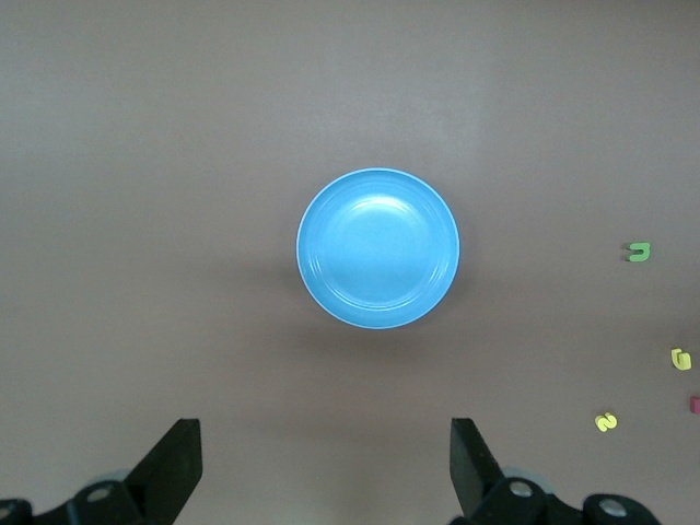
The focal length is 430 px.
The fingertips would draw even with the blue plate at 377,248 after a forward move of 15 inches.
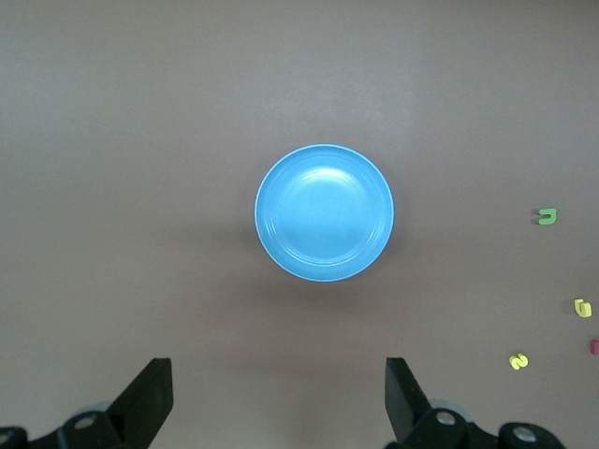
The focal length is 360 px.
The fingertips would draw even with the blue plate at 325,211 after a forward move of 15 inches.
